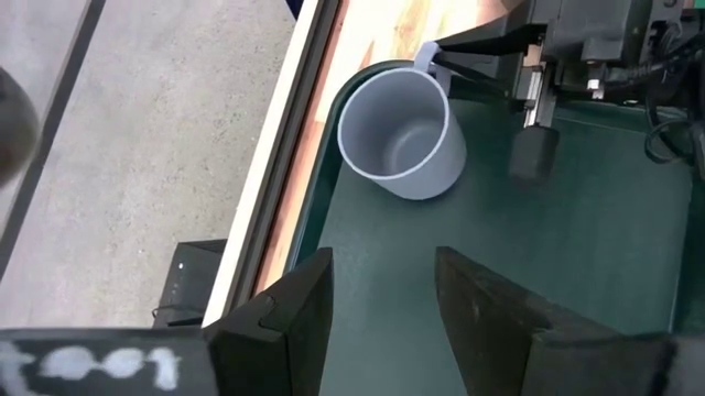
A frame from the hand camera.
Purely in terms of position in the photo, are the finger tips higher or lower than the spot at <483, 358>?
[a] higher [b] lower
a
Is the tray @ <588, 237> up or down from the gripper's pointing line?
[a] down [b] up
a
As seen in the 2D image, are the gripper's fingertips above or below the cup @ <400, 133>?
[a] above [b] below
b
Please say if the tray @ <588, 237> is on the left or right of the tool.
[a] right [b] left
a
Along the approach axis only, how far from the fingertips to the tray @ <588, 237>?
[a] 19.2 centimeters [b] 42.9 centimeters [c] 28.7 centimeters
a
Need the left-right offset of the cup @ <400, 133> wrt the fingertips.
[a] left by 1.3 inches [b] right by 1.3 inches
b
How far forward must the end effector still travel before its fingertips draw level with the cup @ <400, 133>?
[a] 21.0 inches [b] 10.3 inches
b
